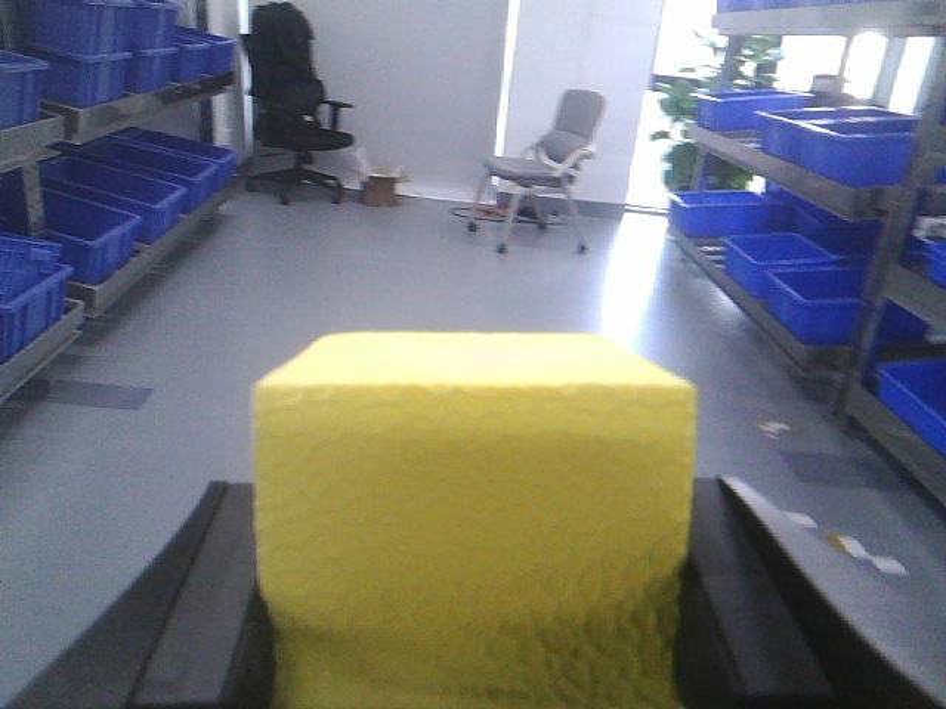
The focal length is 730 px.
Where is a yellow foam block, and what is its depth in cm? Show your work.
Location: (473, 473)
Opposite edges: (256, 520), (689, 520)
Apparent size = 689 - 256 = 433 px
True size ≈ 5.1 cm
Distance = focal length × true size / apparent size = 730 × 5.1 / 433 = 8.6 cm
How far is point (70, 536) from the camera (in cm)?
160.5
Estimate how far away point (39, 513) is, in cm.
166.3
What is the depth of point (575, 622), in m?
0.09
